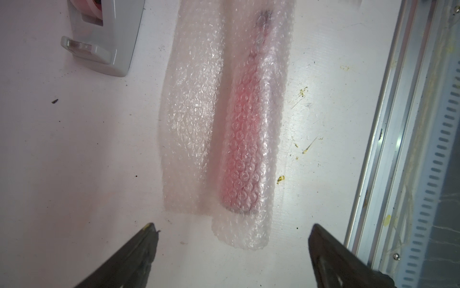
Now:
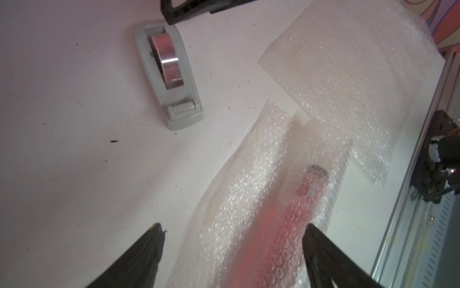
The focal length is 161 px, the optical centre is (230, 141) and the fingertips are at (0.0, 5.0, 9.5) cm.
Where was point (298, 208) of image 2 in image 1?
[250, 74]
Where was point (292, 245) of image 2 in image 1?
[249, 114]
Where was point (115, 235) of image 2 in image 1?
[101, 174]
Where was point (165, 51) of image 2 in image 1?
out of view
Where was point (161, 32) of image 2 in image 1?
out of view
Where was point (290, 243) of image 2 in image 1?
[247, 113]
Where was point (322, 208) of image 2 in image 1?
[272, 62]
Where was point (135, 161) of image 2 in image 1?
[83, 109]
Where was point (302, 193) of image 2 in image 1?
[249, 55]
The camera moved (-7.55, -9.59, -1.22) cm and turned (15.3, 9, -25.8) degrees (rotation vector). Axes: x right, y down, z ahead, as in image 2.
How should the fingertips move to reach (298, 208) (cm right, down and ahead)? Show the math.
Same point in image 1: (250, 74)
Lens distortion: small, but non-square pixels can throw off triangulation
Estimated depth ≈ 20.7 cm
Right of the camera ≈ 8.7 cm
Down from the camera ≈ 8.1 cm
From the fingertips = (right, down, depth) - fingertips = (8.7, 8.1, 20.7) - (0.0, 5.0, 9.5) = (8.7, 3.1, 11.2) cm
Between the fingers? no
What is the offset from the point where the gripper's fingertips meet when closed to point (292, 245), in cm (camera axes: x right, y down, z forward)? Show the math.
Same point in image 1: (249, 114)
Lens distortion: small, but non-square pixels can throw off triangulation
Estimated depth ≈ 18.8 cm
Right of the camera ≈ 7.3 cm
Down from the camera ≈ 11.3 cm
From the fingertips = (right, down, depth) - fingertips = (7.3, 11.3, 18.8) - (0.0, 5.0, 9.5) = (7.3, 6.3, 9.3) cm
Between the fingers? no
